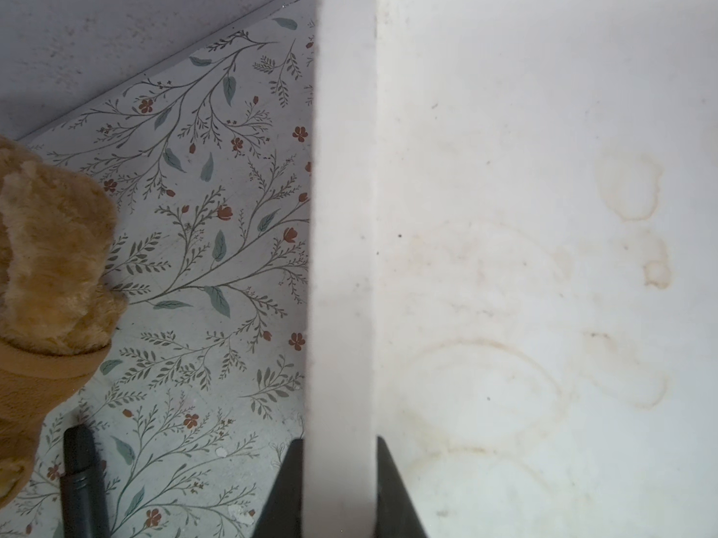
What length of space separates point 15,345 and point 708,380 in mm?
397

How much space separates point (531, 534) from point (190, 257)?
338 mm

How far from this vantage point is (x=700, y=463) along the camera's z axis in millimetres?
108

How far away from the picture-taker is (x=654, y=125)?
12.0 centimetres

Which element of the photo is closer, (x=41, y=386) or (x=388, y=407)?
(x=388, y=407)

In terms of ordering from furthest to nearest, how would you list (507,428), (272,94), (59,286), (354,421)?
1. (272,94)
2. (59,286)
3. (507,428)
4. (354,421)

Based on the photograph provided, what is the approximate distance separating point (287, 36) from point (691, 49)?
35.9cm

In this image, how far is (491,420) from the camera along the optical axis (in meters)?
0.108

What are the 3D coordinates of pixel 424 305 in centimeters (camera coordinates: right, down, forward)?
(2.2, 1.1, 11.1)

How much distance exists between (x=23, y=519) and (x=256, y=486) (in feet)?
0.739

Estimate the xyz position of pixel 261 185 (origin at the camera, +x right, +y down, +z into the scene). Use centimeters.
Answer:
(-10.5, -8.4, 34.6)

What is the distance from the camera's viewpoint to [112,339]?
323 mm

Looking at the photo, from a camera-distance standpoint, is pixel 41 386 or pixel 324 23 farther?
pixel 41 386

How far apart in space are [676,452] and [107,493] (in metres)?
0.423

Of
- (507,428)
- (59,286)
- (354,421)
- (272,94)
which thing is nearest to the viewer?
(354,421)

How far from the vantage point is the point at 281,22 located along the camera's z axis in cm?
36.8

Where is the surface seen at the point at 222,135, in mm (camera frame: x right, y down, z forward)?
(-148, -136, 352)

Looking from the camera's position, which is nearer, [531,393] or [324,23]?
[324,23]

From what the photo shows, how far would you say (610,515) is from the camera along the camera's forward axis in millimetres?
105

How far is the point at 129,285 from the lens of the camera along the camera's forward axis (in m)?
0.330

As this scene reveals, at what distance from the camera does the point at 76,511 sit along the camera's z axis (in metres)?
0.277

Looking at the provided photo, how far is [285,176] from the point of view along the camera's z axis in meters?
0.348
